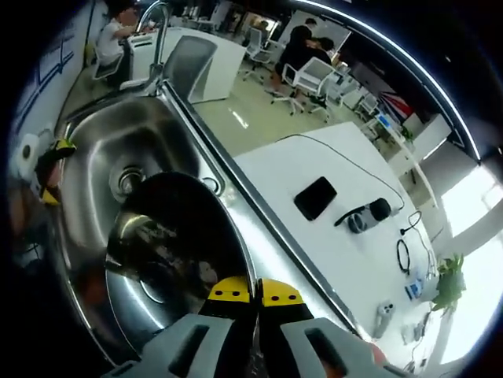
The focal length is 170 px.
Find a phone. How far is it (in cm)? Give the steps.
Pixel: (313, 200)
Endpoints: (307, 187), (324, 209)
Span in the image = √((324 − 307)² + (209 − 187)²) = 28 px
True span ≈ 7.6 cm
Distance from the camera = focal length × true span ÷ span in the image = 170 × 7.6 ÷ 28 = 46.1 cm
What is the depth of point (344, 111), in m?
3.495
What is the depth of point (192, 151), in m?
0.332
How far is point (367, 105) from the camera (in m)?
3.450
